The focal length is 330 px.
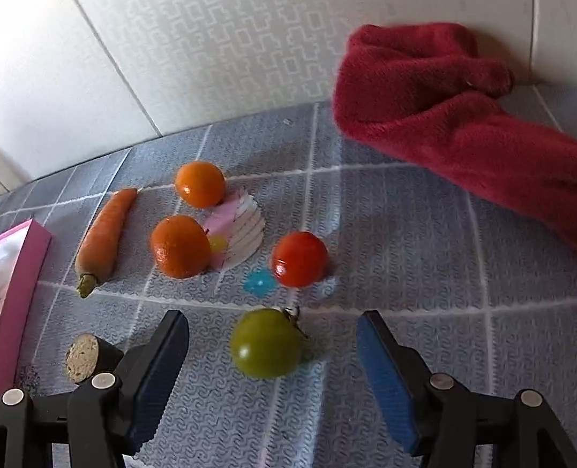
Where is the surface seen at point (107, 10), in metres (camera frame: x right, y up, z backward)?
(-0.160, 0.202, -0.213)

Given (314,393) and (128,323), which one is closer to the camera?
(314,393)

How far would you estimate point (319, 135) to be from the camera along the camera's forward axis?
252 millimetres

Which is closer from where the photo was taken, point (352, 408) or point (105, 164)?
point (352, 408)

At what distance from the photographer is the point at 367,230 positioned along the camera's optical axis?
189mm

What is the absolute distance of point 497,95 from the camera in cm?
16.7

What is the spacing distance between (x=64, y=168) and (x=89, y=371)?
1.179ft

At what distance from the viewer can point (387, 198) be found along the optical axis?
19.8 cm

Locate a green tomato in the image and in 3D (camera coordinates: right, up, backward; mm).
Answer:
(267, 343), at (-9, -47, -137)

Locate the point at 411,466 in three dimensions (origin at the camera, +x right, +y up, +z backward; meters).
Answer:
(0.055, -0.101, -0.110)

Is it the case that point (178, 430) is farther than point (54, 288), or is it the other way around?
point (54, 288)

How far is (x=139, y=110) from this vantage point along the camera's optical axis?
31.1 cm

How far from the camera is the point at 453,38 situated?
178 millimetres

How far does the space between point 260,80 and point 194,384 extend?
0.824 feet

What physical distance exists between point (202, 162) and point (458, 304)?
187mm

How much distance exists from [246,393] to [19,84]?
1.372ft

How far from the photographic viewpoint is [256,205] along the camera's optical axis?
22.7 cm

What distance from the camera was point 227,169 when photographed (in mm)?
258
